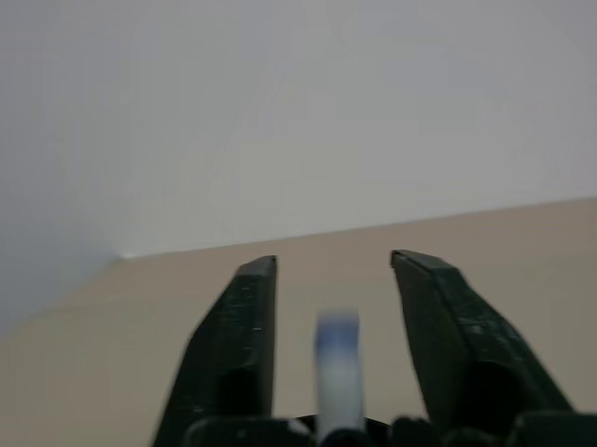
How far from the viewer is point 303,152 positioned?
0.630 metres

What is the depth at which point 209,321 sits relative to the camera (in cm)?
6.7

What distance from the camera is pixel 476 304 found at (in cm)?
7.0

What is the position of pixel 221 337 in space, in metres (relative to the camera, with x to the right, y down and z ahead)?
(-0.013, 0.020, 0.064)

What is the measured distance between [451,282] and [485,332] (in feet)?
0.042

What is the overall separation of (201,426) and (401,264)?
0.062m

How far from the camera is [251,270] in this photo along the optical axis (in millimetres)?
83

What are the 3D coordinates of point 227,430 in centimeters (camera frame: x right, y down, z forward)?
(-1.1, 3.2, 5.6)

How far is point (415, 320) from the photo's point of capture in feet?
0.282

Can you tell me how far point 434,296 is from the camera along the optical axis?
0.244 ft

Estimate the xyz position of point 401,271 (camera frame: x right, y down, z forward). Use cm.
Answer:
(2.7, 1.2, 9.7)

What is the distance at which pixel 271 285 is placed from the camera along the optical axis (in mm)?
84

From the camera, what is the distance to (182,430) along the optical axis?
6.1 cm

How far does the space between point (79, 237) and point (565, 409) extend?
84.9 cm

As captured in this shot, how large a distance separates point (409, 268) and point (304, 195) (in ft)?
1.868

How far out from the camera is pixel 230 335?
65 mm
